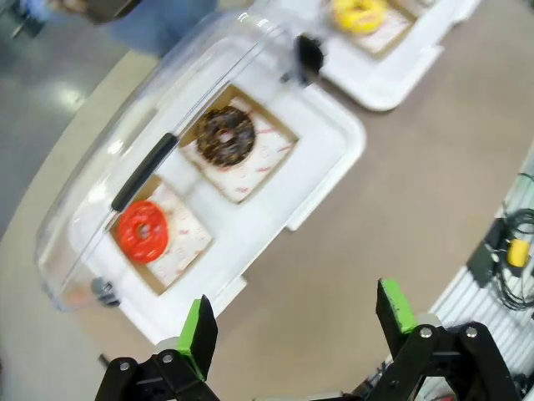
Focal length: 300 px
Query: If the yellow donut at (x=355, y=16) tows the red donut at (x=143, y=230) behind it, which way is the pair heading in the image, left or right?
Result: Right
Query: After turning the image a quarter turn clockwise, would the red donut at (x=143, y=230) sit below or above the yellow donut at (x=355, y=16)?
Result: Above
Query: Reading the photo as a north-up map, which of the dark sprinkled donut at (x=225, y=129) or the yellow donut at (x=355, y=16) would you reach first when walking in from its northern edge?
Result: The yellow donut
